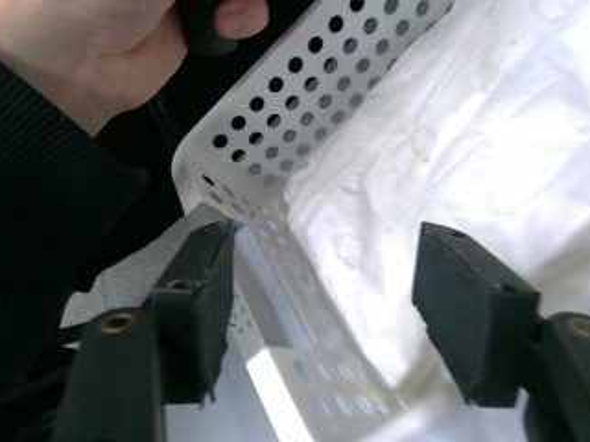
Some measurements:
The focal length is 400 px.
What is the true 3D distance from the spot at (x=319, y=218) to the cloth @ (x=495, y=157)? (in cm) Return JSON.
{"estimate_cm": 8.3}
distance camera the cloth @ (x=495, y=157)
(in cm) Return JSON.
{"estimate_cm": 16.5}
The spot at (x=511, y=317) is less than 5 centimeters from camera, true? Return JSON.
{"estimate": false}
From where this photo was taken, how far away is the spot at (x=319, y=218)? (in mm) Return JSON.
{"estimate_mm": 205}
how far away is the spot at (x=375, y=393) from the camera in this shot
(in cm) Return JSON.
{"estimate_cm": 15.6}
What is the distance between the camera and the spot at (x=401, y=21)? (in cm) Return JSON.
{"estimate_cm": 21.7}
